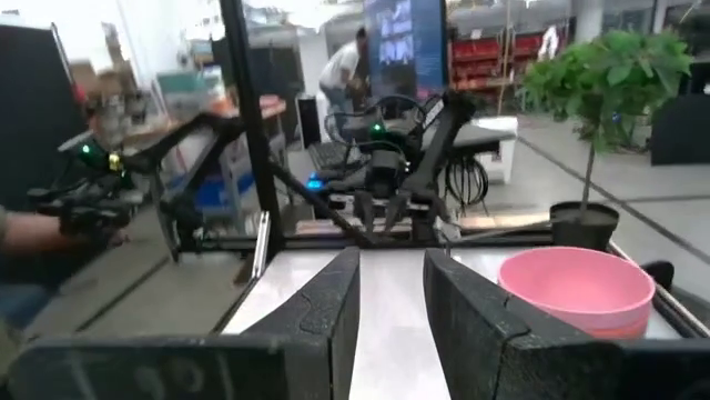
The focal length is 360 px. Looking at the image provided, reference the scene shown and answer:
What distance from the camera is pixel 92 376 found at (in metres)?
0.035

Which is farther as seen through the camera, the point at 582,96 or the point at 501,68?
the point at 501,68

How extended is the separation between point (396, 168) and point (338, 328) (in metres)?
0.565

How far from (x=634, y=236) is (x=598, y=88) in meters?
2.640

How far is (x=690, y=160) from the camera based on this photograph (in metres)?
3.658

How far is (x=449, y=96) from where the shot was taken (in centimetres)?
80.4

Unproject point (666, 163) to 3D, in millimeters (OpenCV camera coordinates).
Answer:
(3261, -401, 3767)

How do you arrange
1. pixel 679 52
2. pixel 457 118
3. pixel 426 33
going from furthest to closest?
pixel 426 33 → pixel 457 118 → pixel 679 52

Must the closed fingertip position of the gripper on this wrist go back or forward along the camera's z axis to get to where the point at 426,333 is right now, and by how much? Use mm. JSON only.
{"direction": "forward", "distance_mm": 482}

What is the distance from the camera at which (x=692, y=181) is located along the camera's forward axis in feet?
10.838

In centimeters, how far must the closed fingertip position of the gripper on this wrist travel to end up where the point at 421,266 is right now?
70.2

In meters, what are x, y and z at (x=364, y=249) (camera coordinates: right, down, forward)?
(0.015, 0.118, 0.891)

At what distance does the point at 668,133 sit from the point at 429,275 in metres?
4.842

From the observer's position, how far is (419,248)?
0.867 metres

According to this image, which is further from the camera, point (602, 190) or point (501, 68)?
point (501, 68)

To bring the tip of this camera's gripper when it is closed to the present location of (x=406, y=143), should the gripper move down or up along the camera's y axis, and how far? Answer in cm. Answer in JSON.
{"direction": "up", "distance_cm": 12.8}

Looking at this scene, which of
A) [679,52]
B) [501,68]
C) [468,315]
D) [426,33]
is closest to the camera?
[468,315]

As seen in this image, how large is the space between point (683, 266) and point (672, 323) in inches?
89.59

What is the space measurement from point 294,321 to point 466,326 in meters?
0.034

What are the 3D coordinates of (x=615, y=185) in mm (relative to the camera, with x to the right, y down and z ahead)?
(2490, -162, 3453)

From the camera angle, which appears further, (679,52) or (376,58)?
(376,58)

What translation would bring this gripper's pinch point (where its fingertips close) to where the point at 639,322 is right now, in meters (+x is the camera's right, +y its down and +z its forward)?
(0.271, 0.103, 0.248)

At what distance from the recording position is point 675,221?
2708 mm

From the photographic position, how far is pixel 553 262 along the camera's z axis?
48.1 cm

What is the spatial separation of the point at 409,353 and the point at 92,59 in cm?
415.3

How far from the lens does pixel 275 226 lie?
3.196 feet

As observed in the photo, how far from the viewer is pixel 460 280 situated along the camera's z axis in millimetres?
81
